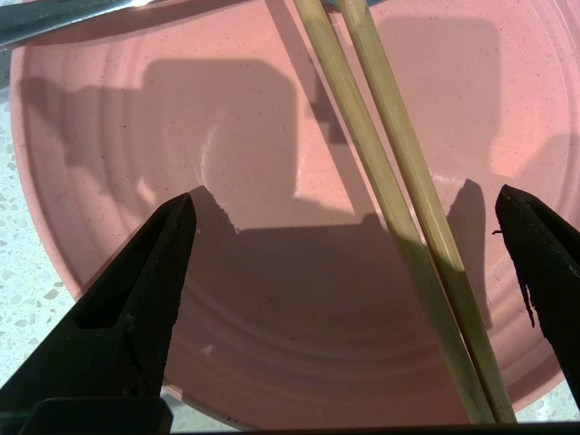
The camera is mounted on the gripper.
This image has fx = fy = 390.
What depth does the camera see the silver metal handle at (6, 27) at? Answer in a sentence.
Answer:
The silver metal handle at (6, 27) appears at a camera distance of 123 mm.
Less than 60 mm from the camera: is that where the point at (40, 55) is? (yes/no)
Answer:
no
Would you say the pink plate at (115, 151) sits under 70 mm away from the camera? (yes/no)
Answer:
no
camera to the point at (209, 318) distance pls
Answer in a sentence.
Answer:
From the lens, the point at (209, 318) is about 133 mm away.
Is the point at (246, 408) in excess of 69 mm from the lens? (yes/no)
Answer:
yes
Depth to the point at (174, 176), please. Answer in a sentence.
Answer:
The distance from the camera to the point at (174, 176) is 143 mm.
